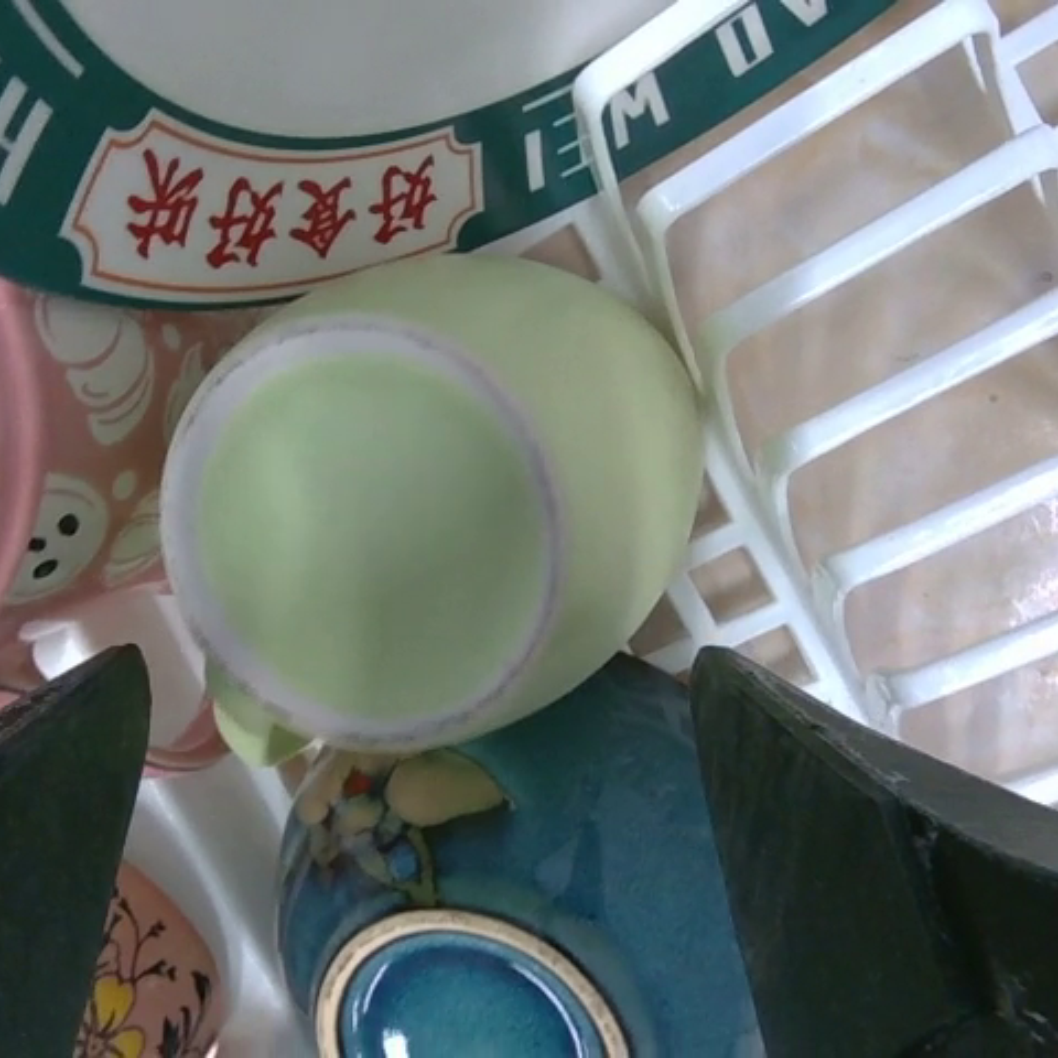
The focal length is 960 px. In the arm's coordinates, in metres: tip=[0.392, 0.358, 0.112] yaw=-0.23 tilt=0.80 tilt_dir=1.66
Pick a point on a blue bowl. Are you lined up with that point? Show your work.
Blue bowl: pixel (505, 915)
Where the gripper would land if it went straight down: (420, 666)
Error right in the picture ≈ 0.011 m
Error up in the picture ≈ -0.048 m
Picture right, in the arm's axes = (cos(yaw), sin(yaw)) = (cos(-0.23), sin(-0.23)) = (0.974, -0.228)
Picture up, in the arm's axes = (-sin(yaw), cos(yaw)) = (0.228, 0.974)
Move = error right × picture right + error up × picture up = 0.011 × (0.974, -0.228) + (-0.048) × (0.228, 0.974) = (0.000, -0.049) m
Target = tip + move = (0.392, 0.358) + (0.000, -0.049) = (0.392, 0.309) m
Length of the move = √(0.000² + (-0.049)²) = 0.049 m
Lined up (within 0.02 m)? 0.049 ≥ 0.02, so no
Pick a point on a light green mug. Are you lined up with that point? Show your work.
Light green mug: pixel (435, 461)
Where the gripper would land if it went straight down: (420, 666)
Error right in the picture ≈ 0.011 m
Error up in the picture ≈ 0.033 m
Picture right, in the arm's axes = (cos(yaw), sin(yaw)) = (cos(-0.23), sin(-0.23)) = (0.974, -0.228)
Picture up, in the arm's axes = (-sin(yaw), cos(yaw)) = (0.228, 0.974)
Move = error right × picture right + error up × picture up = 0.011 × (0.974, -0.228) + 0.033 × (0.228, 0.974) = (0.018, 0.030) m
Target = tip + move = (0.392, 0.358) + (0.018, 0.030) = (0.410, 0.388) m
Length of the move = √(0.018² + 0.030²) = 0.035 m
Lined up (within 0.02 m)? 0.035 ≥ 0.02, so no
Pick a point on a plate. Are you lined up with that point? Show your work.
Plate: pixel (162, 153)
Where the gripper would land if it went straight down: (420, 666)
Error right in the picture ≈ -0.028 m
Error up in the picture ≈ 0.073 m
Picture right, in the arm's axes = (cos(yaw), sin(yaw)) = (cos(-0.23), sin(-0.23)) = (0.974, -0.228)
Picture up, in the arm's axes = (-sin(yaw), cos(yaw)) = (0.228, 0.974)
Move = error right × picture right + error up × picture up = -0.028 × (0.974, -0.228) + 0.073 × (0.228, 0.974) = (-0.011, 0.077) m
Target = tip + move = (0.392, 0.358) + (-0.011, 0.077) = (0.381, 0.435) m
Length of the move = √((-0.011)² + 0.077²) = 0.078 m
Lined up (within 0.02 m)? 0.078 ≥ 0.02, so no
